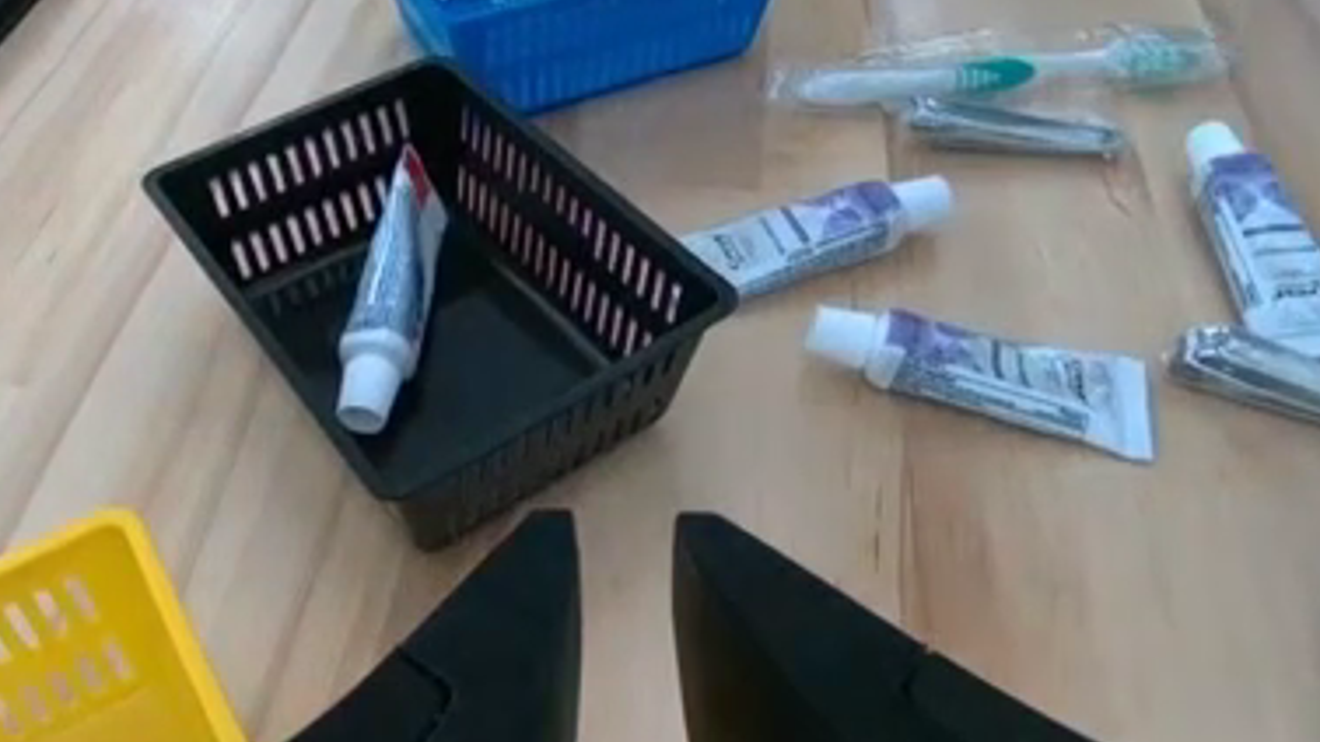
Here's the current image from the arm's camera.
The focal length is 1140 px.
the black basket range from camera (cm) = 36.6
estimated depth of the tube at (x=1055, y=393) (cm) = 33.5
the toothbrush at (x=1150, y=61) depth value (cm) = 44.6
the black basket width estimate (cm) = 11.4
